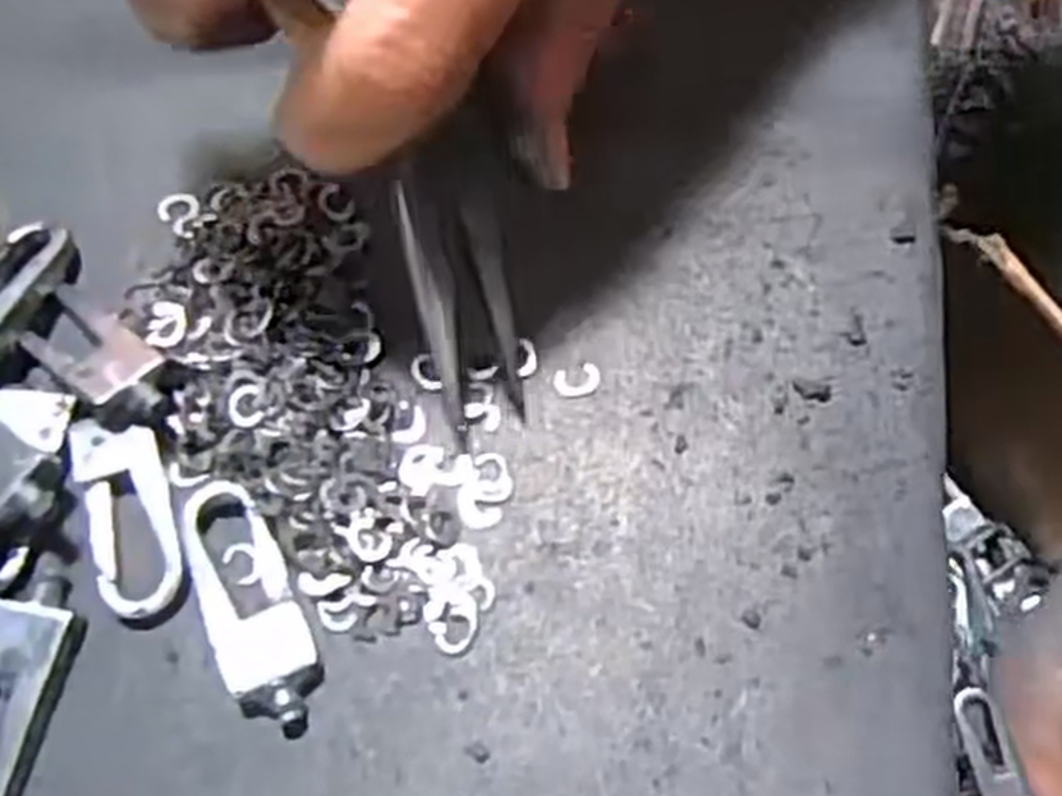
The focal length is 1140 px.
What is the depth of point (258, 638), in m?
0.19
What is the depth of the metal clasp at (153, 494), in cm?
19.8
